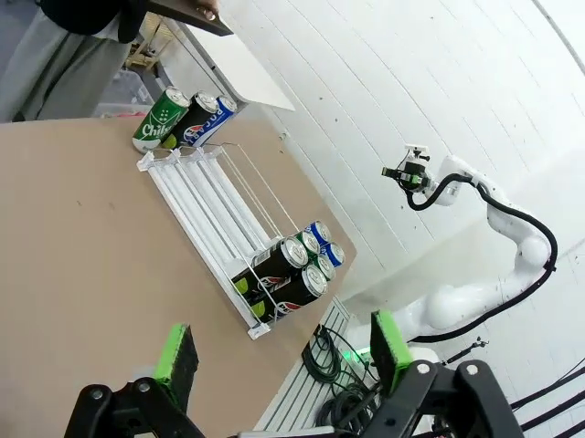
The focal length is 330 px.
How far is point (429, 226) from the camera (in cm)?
190.1
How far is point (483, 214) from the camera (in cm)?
174.8
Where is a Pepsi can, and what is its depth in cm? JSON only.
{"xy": [332, 250], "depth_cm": 65.2}
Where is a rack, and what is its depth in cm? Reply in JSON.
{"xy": [228, 234], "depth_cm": 65.2}
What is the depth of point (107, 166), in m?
0.493
